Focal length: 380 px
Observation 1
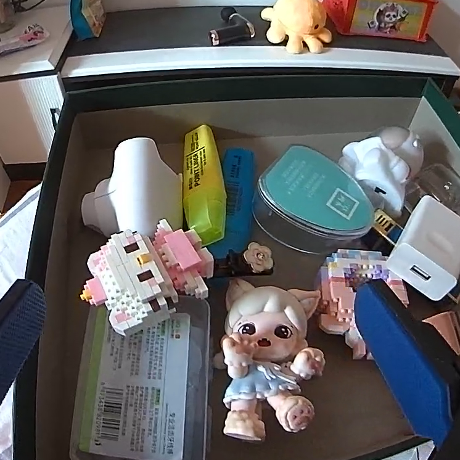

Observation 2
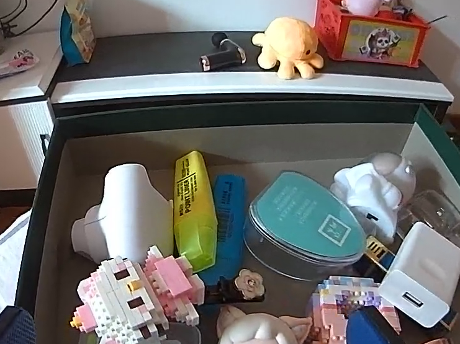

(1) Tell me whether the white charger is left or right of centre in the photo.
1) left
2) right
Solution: 2
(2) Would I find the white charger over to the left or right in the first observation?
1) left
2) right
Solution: 2
